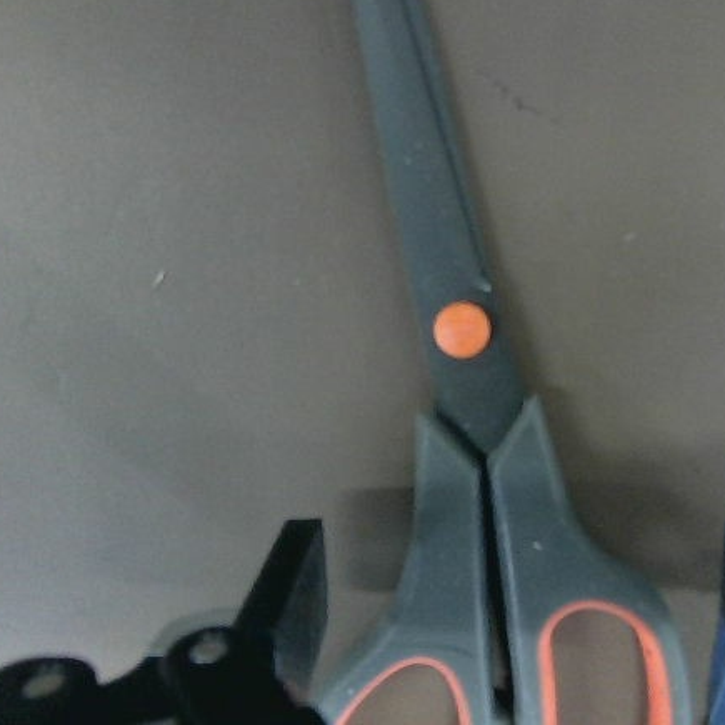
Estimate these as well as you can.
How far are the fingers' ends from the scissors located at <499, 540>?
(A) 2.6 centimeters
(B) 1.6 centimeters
A
